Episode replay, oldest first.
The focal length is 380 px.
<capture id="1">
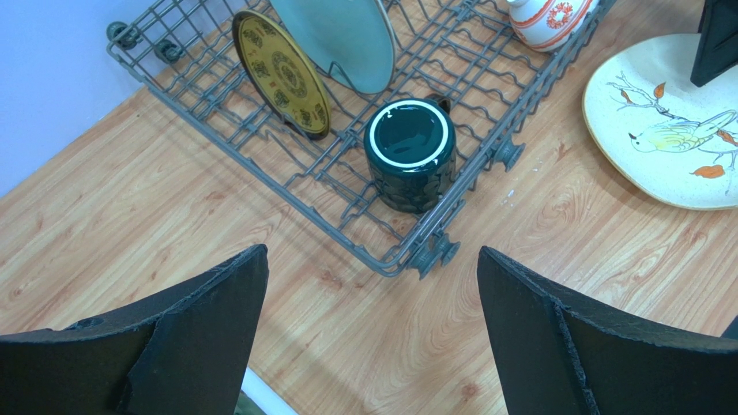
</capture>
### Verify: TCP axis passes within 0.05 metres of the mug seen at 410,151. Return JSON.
{"answer": false}

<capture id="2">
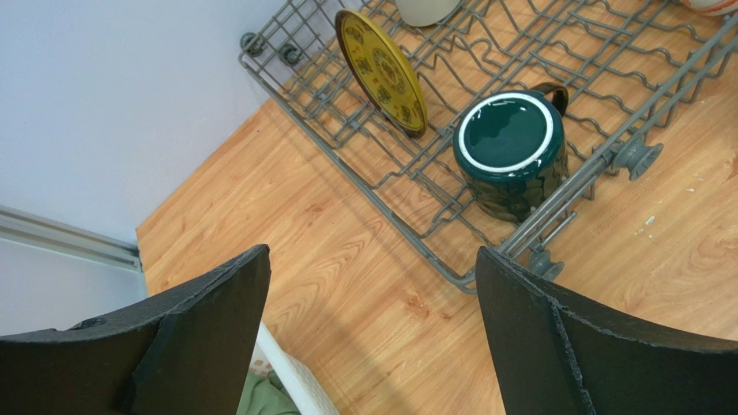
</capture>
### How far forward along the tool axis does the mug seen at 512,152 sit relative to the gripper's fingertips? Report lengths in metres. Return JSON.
{"answer_m": 0.131}

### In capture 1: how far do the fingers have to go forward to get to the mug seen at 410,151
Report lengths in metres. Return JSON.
{"answer_m": 0.171}

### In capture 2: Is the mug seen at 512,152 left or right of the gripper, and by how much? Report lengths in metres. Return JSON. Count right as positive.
{"right_m": 0.102}

